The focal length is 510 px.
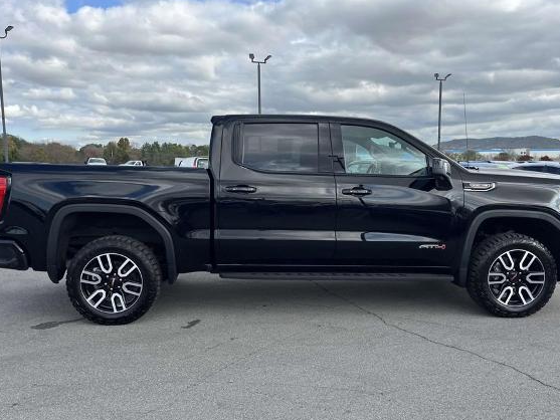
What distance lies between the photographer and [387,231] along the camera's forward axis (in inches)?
186

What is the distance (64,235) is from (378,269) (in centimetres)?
299

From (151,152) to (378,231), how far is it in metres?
65.4

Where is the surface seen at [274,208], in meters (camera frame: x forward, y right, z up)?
(4.65, -0.05, 0.01)

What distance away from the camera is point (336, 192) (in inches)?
184

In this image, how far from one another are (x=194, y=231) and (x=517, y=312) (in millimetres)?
3162

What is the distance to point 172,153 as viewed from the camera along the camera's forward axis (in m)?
62.9

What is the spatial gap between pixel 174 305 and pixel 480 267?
3.10 metres

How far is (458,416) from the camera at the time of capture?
3.00 meters

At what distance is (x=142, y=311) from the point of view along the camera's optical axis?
470 centimetres

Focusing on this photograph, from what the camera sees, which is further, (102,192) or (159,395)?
(102,192)

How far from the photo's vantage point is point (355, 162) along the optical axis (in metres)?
4.83

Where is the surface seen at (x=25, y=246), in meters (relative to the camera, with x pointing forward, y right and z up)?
(4.67, -2.33, -0.34)

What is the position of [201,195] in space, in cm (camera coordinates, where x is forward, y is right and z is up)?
(467, -72, 13)

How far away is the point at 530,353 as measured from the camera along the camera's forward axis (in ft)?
13.1

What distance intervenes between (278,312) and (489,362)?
2037 millimetres

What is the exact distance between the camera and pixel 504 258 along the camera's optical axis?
4.81m

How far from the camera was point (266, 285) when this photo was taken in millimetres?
6146

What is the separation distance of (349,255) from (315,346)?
3.24 ft

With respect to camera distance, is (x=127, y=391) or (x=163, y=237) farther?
(x=163, y=237)
